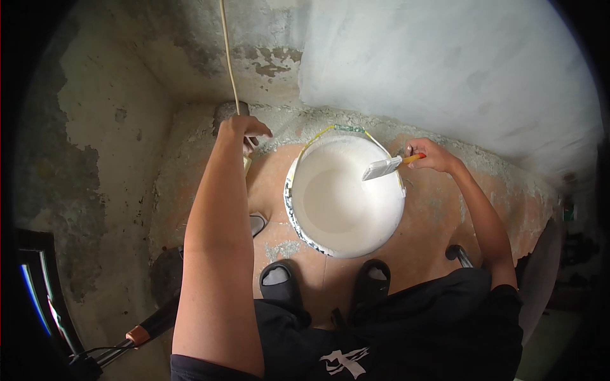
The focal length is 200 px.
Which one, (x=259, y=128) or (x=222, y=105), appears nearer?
(x=259, y=128)

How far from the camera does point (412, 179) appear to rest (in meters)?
0.686

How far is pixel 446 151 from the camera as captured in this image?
33.8 centimetres

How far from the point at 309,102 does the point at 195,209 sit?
0.578 metres

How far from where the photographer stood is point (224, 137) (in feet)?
0.928

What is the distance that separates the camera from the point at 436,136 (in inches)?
28.81

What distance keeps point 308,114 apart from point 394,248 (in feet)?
1.891

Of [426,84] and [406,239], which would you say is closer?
[426,84]

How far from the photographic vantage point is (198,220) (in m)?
0.167

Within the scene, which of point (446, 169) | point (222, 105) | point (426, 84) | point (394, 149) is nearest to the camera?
point (446, 169)

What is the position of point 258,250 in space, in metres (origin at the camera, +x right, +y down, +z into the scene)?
(-0.174, 0.204, 0.591)

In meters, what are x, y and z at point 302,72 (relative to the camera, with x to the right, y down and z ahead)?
(-0.029, -0.328, 0.488)

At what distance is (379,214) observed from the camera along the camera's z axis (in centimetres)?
51.7

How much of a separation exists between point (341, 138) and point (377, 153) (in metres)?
0.100

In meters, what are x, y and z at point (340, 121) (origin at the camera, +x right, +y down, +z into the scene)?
(0.103, -0.243, 0.689)

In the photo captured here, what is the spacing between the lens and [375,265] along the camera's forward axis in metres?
0.581

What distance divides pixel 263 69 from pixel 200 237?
498mm

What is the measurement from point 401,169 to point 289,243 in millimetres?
483

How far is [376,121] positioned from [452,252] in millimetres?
626

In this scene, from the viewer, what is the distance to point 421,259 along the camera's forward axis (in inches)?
25.03

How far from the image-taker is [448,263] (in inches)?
25.09

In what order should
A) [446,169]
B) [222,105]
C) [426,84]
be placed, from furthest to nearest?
1. [222,105]
2. [426,84]
3. [446,169]
